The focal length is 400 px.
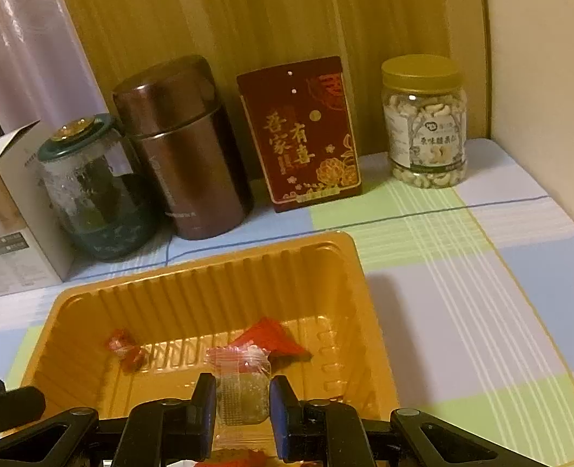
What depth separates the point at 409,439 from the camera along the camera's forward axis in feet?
0.241

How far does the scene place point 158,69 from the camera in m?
0.403

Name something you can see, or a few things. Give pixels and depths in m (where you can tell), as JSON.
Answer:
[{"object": "checked tablecloth", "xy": [568, 292], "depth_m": 0.298}, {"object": "clear-wrapped yellowish sweet", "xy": [242, 393]}]

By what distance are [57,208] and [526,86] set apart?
580 millimetres

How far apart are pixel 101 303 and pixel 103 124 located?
0.206 meters

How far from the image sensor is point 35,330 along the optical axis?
38.9 cm

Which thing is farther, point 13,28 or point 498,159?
point 13,28

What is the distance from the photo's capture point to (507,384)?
0.249m

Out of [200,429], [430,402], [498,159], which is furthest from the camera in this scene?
[498,159]

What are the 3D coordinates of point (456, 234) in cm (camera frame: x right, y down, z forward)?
(17.2, -0.3, 38.6)

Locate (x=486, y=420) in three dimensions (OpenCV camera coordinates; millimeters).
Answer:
(141, 121, 232)

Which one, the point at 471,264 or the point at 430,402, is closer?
the point at 430,402

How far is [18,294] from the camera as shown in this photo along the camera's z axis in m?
0.449

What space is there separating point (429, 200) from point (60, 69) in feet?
4.214

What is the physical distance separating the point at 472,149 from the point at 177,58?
0.395 meters

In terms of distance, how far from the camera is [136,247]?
1.531 ft

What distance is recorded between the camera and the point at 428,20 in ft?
1.430

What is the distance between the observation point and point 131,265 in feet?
1.491
